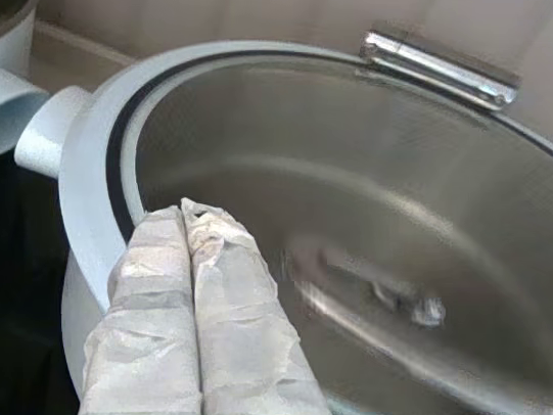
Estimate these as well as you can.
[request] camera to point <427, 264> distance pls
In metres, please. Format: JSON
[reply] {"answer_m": 0.441}
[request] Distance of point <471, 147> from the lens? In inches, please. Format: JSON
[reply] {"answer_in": 17.7}
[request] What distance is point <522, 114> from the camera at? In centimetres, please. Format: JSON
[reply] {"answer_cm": 54.8}
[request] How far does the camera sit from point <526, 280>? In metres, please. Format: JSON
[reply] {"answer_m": 0.420}
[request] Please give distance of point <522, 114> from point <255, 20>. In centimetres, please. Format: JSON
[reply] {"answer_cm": 21.6}
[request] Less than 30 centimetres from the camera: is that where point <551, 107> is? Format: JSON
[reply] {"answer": false}
